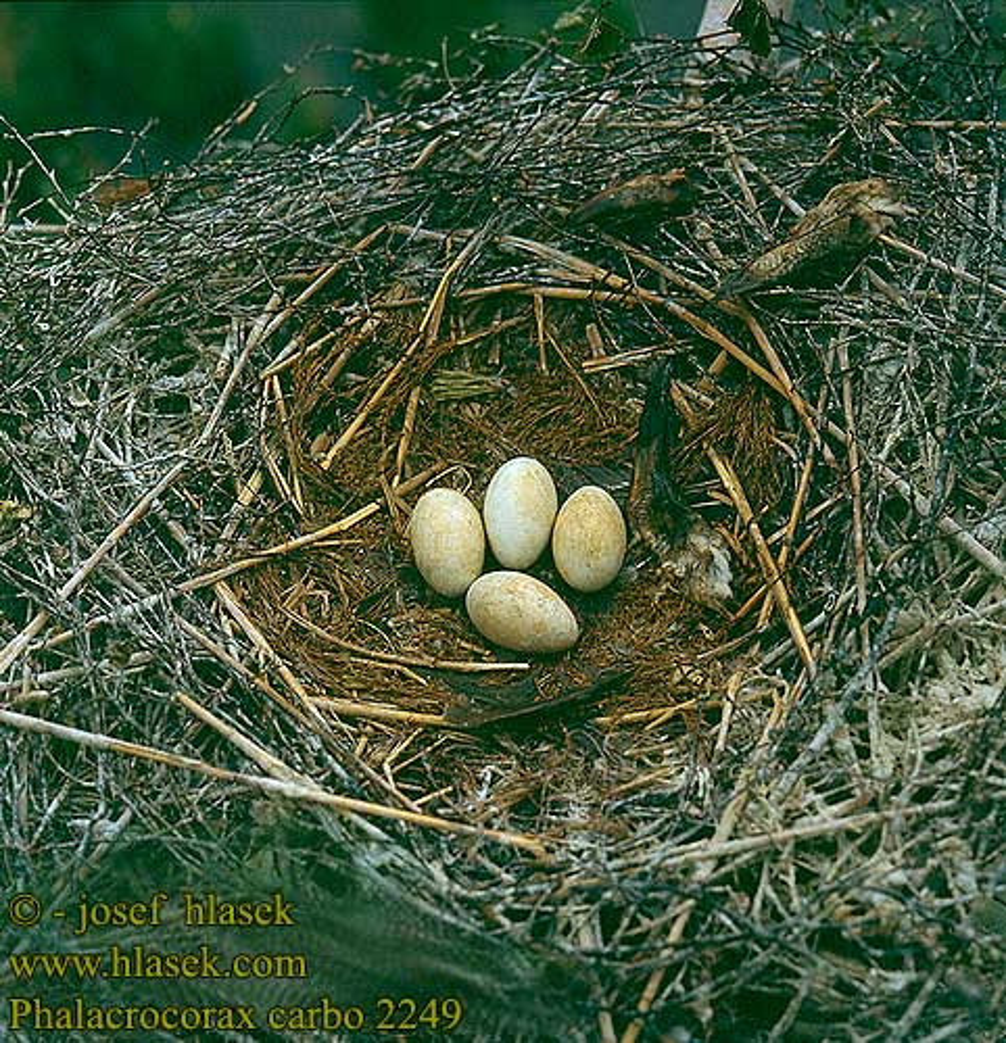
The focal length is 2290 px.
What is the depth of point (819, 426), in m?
1.23
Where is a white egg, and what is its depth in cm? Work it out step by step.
Pixel: (520, 512)
Edges: (514, 568), (524, 457)
Span in the image = √((524 − 514)² + (568 − 457)²) = 111 px
Physical span ≈ 6.1 cm
Distance from the camera = focal length × physical span / span in the image = 2290 × 6.1 / 111 = 125.8 cm
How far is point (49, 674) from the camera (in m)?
1.12
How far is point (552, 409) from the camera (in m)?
1.34
